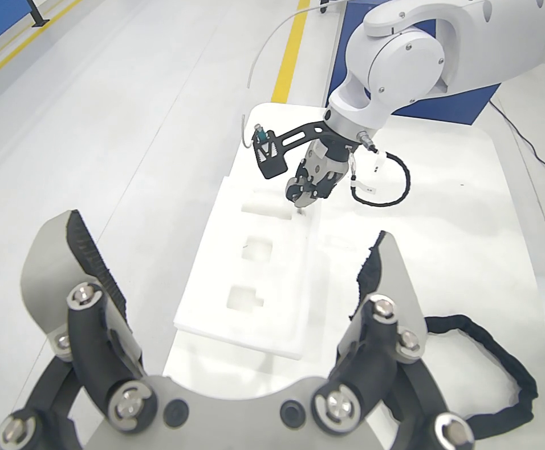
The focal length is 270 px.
Prompt: What is the depth value of the point at (507, 135) in centimetres? Return JSON.
Response: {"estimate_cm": 161.5}

Prompt: distance camera the point at (234, 238)
In centimetres, please. Return JSON.
Response: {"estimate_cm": 49.5}

Prompt: Estimate depth: the point at (8, 8). In centimetres, please. Return JSON.
Response: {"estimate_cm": 194.9}

Prompt: Depth estimate for the point at (478, 132), please. In centimetres, please. Return JSON.
Response: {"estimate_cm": 70.7}

Prompt: Camera distance of the point at (319, 304) in centimetres? Return JSON.
Response: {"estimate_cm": 47.2}

Prompt: Which would the camera see as farther away: the point at (220, 375) or the point at (412, 236)? Return JSON.
Response: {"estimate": "point at (412, 236)"}

Prompt: Distance of the point at (478, 132) relative to the point at (220, 375) in centimetres? Return JSON.
Response: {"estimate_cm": 80.1}

Prompt: In three-dimensional space, how far apart are the point at (8, 8) and the point at (234, 238) in centimetres? Return JSON.
Response: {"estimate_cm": 333.5}

